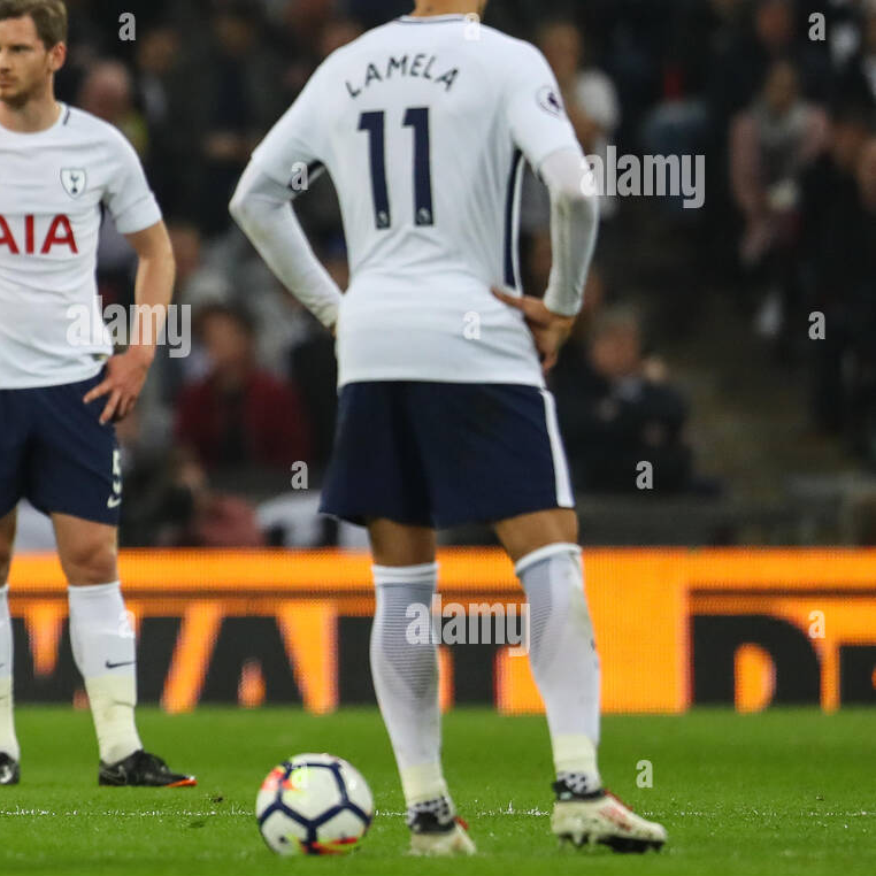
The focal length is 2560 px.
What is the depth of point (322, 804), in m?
6.035
